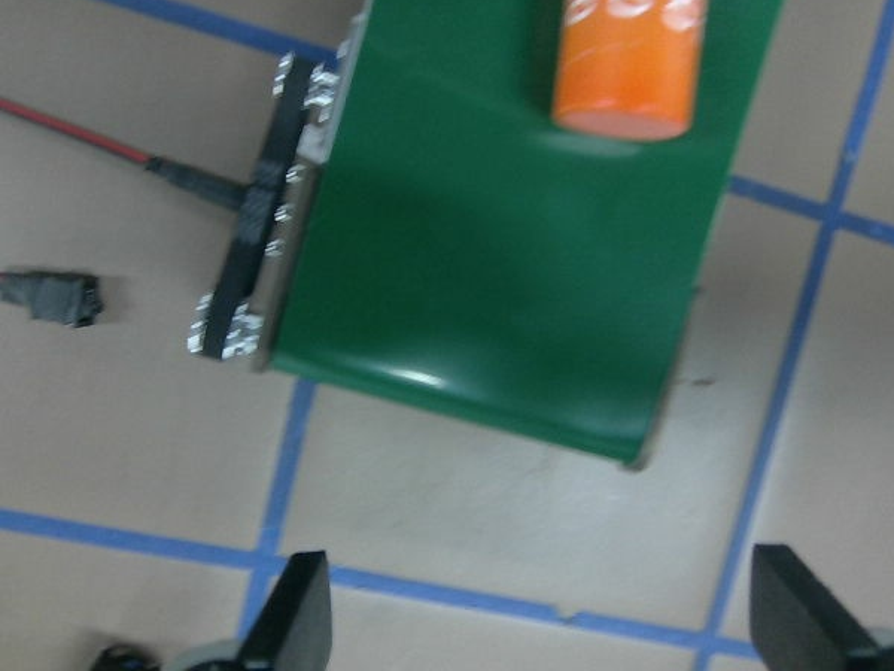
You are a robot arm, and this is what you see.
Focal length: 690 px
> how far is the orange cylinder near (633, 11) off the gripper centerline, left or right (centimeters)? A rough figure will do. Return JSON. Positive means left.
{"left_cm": -4}
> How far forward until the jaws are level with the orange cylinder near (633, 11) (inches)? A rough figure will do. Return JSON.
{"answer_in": 4}
